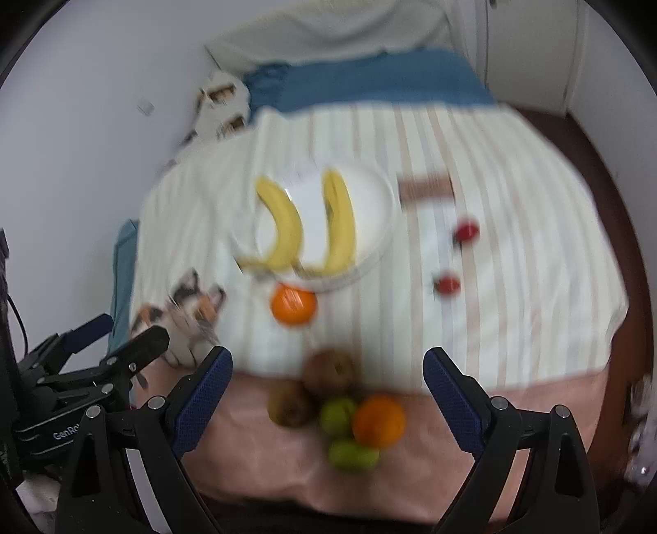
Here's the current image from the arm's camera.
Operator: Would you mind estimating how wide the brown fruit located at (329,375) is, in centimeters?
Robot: The brown fruit located at (329,375): about 6.5 centimeters.
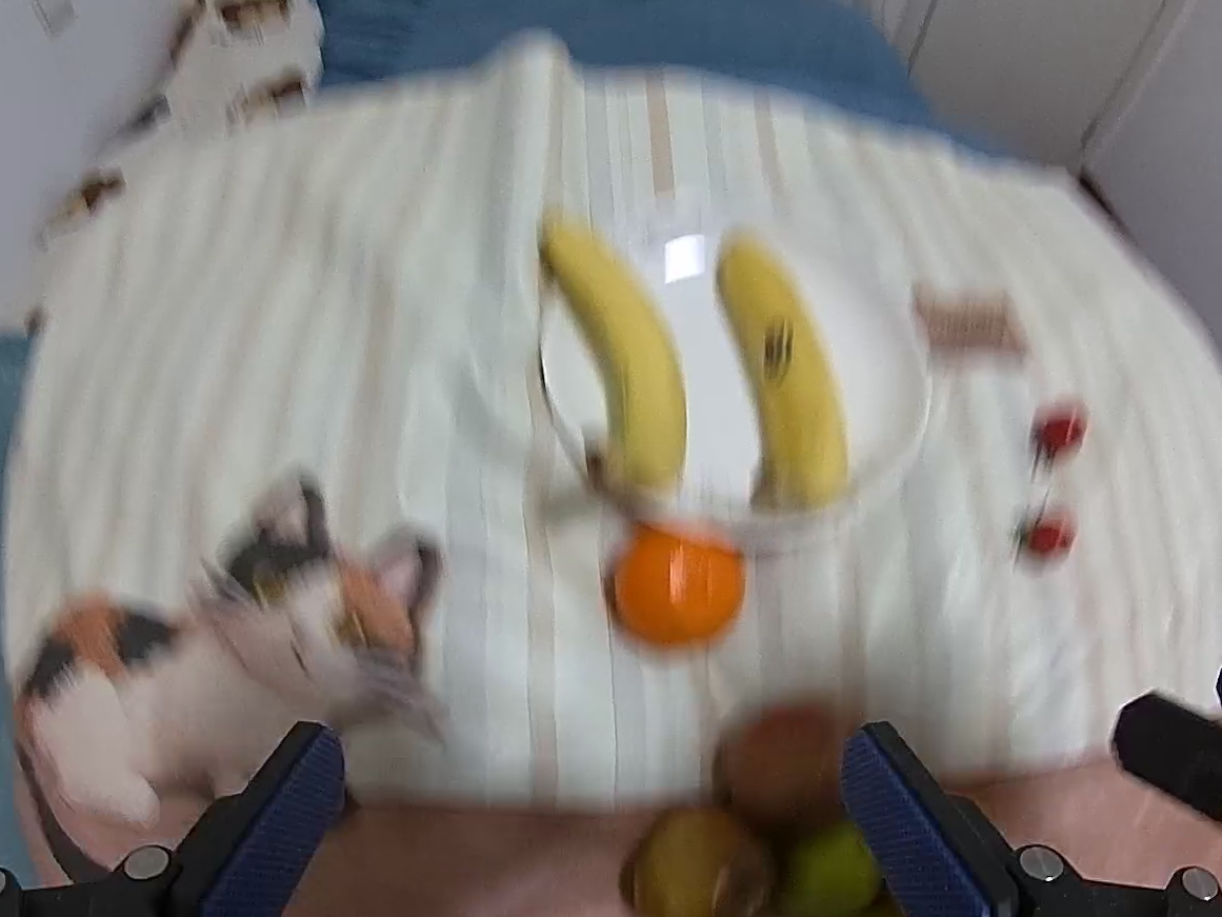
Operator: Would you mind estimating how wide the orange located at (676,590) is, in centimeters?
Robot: The orange located at (676,590): about 5.7 centimeters.
